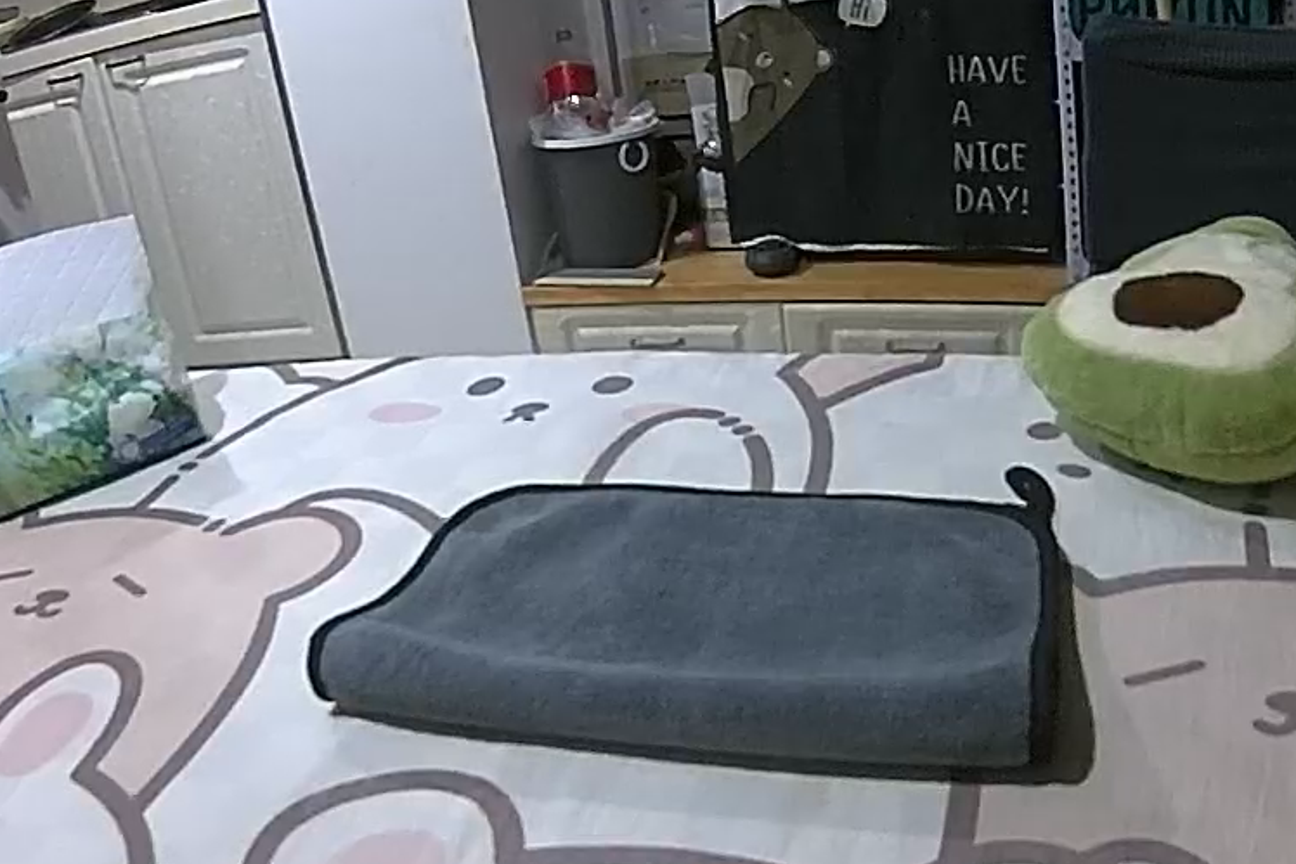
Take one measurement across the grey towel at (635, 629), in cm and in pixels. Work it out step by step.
Actual size: about 30.4 cm
Edge pixels: (315, 637), (1062, 620)
Apparent size = sqrt((1062 - 315)^2 + (637 - 620)^2) = 747 px
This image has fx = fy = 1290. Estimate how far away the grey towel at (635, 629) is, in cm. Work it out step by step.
Depth = focal length * actual size / apparent size = 1290 * 30.4 / 747 = 52.5 cm
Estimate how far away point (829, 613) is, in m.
0.531
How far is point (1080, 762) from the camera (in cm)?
44.9
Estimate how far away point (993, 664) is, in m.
0.454
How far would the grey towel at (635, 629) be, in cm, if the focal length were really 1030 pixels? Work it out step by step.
Depth = focal length * actual size / apparent size = 1030 * 30.4 / 747 = 41.9 cm
